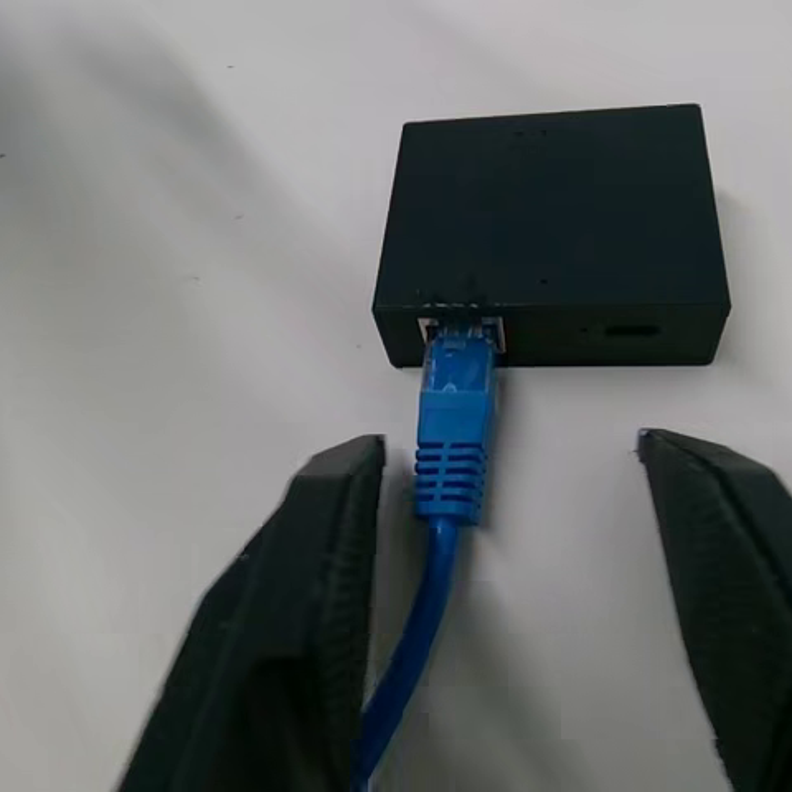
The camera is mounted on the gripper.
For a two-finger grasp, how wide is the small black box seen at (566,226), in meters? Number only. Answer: 0.053
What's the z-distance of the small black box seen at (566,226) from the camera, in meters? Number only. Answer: 0.107
